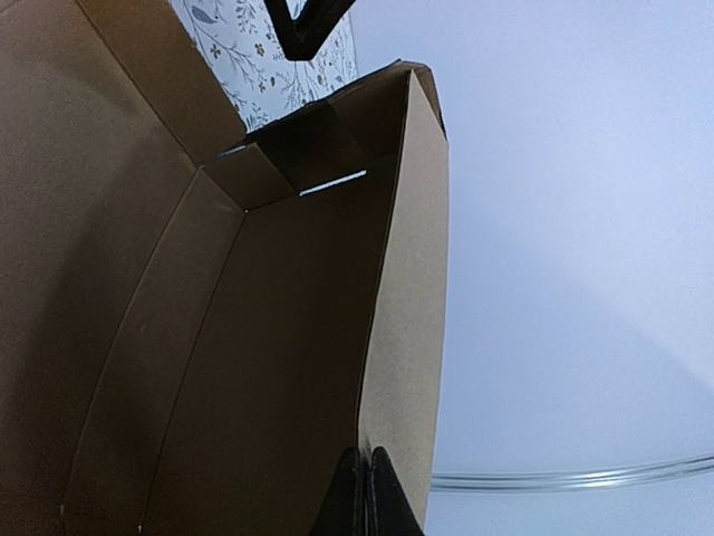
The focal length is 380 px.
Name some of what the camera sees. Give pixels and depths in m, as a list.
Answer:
- raised wall [407, 336]: 0.126 m

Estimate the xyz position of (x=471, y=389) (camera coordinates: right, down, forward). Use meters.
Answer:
(0.214, 0.234, 0.679)

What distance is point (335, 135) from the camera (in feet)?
0.749

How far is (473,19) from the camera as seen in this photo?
22.08 inches

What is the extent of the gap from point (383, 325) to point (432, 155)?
0.108 meters

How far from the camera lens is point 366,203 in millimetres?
225

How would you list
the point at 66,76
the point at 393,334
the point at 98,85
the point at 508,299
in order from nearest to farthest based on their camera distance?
the point at 393,334, the point at 66,76, the point at 98,85, the point at 508,299

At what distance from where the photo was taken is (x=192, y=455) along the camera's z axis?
189 millimetres

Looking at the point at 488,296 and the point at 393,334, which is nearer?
the point at 393,334

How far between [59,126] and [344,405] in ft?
0.694

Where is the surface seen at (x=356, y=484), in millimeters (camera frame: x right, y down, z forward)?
(-1, 47, 73)

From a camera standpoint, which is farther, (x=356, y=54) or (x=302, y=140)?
(x=356, y=54)

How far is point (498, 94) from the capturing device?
57.6 cm

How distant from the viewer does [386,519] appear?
0.198 ft

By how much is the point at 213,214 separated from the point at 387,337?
0.203 m

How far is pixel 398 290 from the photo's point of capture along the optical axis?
127mm

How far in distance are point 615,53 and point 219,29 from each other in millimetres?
629

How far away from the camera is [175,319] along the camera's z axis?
0.759 ft
